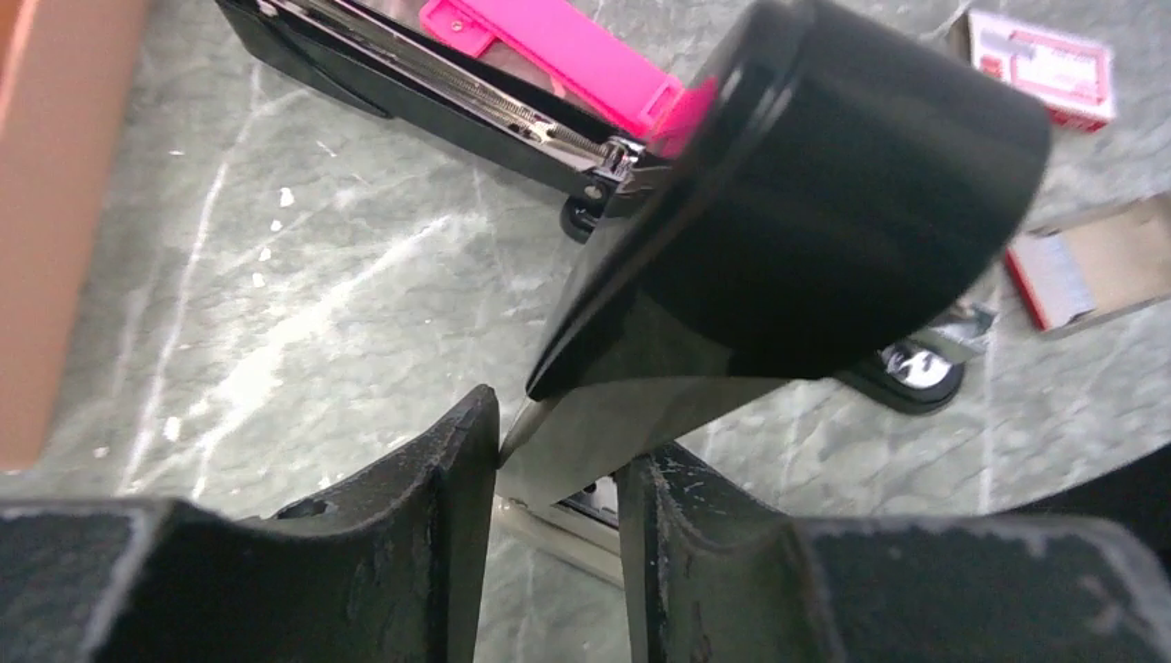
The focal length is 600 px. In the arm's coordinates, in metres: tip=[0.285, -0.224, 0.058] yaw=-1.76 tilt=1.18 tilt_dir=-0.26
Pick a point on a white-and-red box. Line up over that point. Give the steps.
White-and-red box: at (1051, 62)
Where the gripper would land: (559, 405)
Gap right in the picture ≈ 0.214 m
Gap up in the picture ≈ 0.163 m
Picture right, in the arm's axes = (cos(yaw), sin(yaw)) = (cos(-1.76), sin(-1.76)) = (-0.188, -0.982)
Picture up, in the arm's axes = (-sin(yaw), cos(yaw)) = (0.982, -0.188)
Move = gap right × picture right + gap up × picture up = 0.214 × (-0.188, -0.982) + 0.163 × (0.982, -0.188) = (0.120, -0.241) m
Goal = tip + move = (0.285, -0.224) + (0.120, -0.241) = (0.405, -0.465) m
Distance to move = √(0.120² + (-0.241)²) = 0.269 m
Already lined up (within 0.02 m)? 0.269 ≥ 0.02, so no
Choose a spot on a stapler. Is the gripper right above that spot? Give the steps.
Stapler: at (327, 42)
Where the gripper would land: (559, 405)
Gap right in the picture ≈ -0.077 m
Gap up in the picture ≈ 0.118 m
Picture right, in the arm's axes = (cos(yaw), sin(yaw)) = (cos(-1.76), sin(-1.76)) = (-0.188, -0.982)
Picture up, in the arm's axes = (-sin(yaw), cos(yaw)) = (0.982, -0.188)
Move = gap right × picture right + gap up × picture up = -0.077 × (-0.188, -0.982) + 0.118 × (0.982, -0.188) = (0.130, 0.053) m
Goal = tip + move = (0.285, -0.224) + (0.130, 0.053) = (0.415, -0.171) m
Distance to move = √(0.130² + 0.053²) = 0.140 m
Lined up (within 0.02 m)? 0.140 ≥ 0.02, so no
